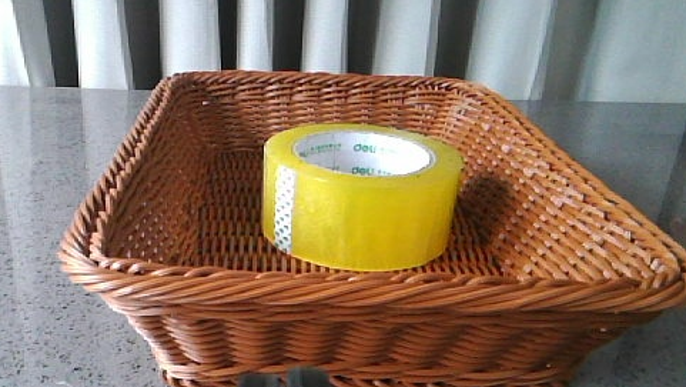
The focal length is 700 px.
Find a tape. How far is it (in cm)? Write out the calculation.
Position in the image: (360, 196)
Opposite edges: (262, 194), (453, 201)
Span in pixels = √((453 - 262)² + (201 - 194)²) = 191 px
Actual span ≈ 10.4 cm
Distance = focal length × actual span / span in pixels = 700 × 10.4 / 191 = 38.1 cm
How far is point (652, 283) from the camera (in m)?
0.26
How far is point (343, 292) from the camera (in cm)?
24.1
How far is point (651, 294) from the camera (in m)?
0.24
